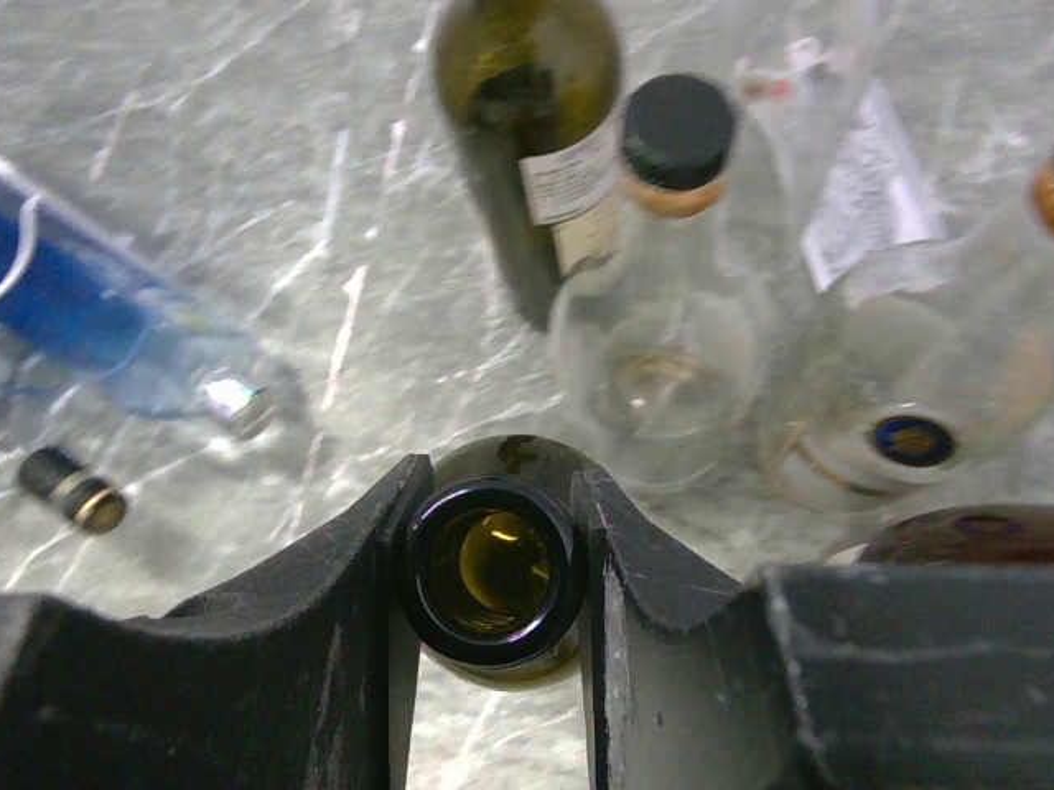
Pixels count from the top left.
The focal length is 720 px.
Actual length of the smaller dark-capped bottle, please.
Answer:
It measures roughly 0.061m.
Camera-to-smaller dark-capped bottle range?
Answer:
Close to 0.373m.
